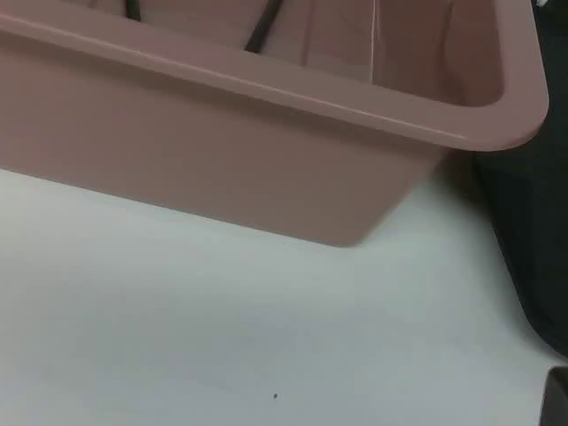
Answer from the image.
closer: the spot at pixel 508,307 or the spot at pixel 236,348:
spot at pixel 236,348
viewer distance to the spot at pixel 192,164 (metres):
0.265
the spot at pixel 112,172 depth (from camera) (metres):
0.277
